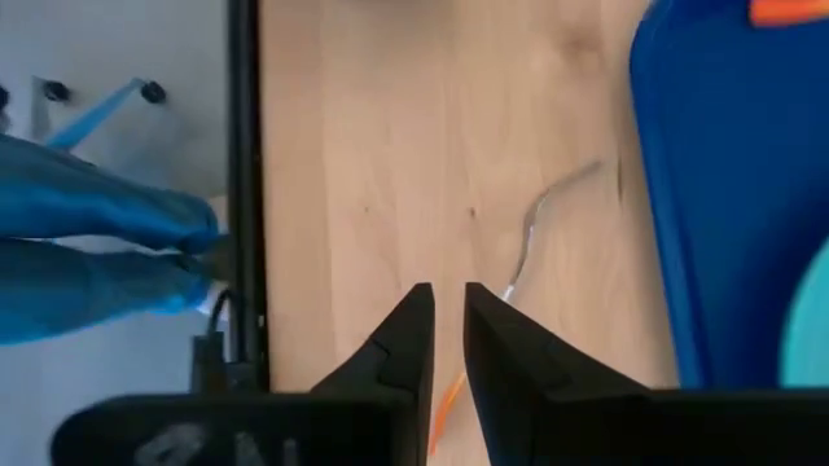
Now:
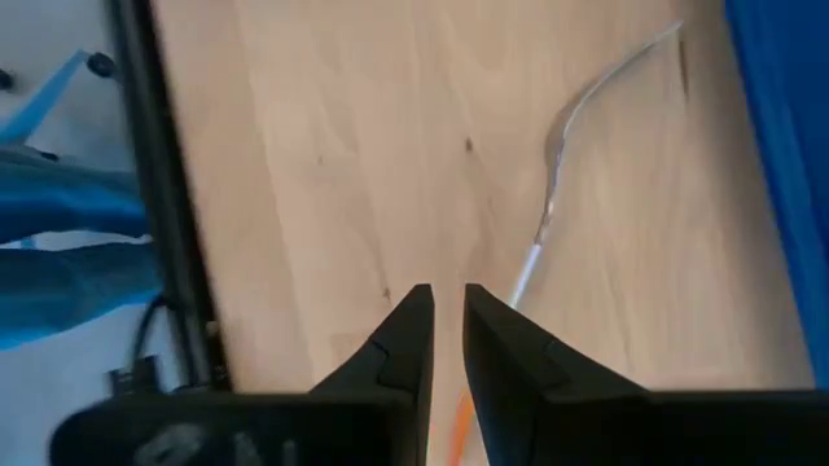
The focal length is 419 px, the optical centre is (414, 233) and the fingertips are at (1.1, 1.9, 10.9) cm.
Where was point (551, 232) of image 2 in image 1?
[522, 281]
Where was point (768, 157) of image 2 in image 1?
[661, 243]
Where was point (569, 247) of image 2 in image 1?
[533, 293]
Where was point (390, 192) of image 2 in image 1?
[413, 238]
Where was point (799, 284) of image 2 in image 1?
[679, 342]
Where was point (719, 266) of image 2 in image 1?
[633, 324]
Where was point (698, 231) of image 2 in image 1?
[621, 297]
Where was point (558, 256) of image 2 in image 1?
[525, 299]
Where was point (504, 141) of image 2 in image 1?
[497, 213]
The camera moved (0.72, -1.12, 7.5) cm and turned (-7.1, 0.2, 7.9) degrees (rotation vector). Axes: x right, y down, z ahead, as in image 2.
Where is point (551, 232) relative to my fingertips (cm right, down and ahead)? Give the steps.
Match in image 1: (522, 281)
Lens distortion: small
With the camera's turn undone = (522, 281) rotated by (7.1, -0.2, -7.9) degrees = (522, 214)
Shift in x = 522 - 551 = -29 px
Pixels from centre = 522 - 414 = 108 px
Depth = (focal length × move right - pixels from centre × move ahead) / shift = (419 × 0.72 - 108 × 7.5) / (-29) = (301.68 - 810) / (-29) = -508.32 / (-29) = 17.5 cm
Right of the camera = (x - centre x) × depth / focal length = (551 - 414) × 17.5 / 419 = 5.7 cm
Down from the camera = (y - centre y) × depth / focal length = (232 - 233) × 17.5 / 419 = 0.0 cm
From the fingertips = (right, down, depth) - fingertips = (5.7, 0.0, 17.5) - (1.1, 1.9, 10.9) = (4.6, -1.9, 6.6) cm
If I closed now, would that point be between the fingertips? no
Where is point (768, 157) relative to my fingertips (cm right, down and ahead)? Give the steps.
Match in image 1: (661, 243)
Lens distortion: small
With the camera's turn undone = (661, 243) rotated by (7.1, -0.2, -7.9) degrees = (657, 157)
Shift in x = 657 - 768 = -111 px
Pixels from centre = 657 - 414 = 243 px
Depth = (focal length × move right - pixels from centre × move ahead) / shift = (419 × 0.72 - 243 × 7.5) / (-111) = (301.68 - 1822.5) / (-111) = -1520.82 / (-111) = 13.7 cm
Right of the camera ≈ 11.8 cm
Down from the camera ≈ -2.5 cm
From the fingertips = (right, down, depth) - fingertips = (11.8, -2.5, 13.7) - (1.1, 1.9, 10.9) = (10.7, -4.4, 2.8) cm
If I closed now, would that point be between the fingertips? no
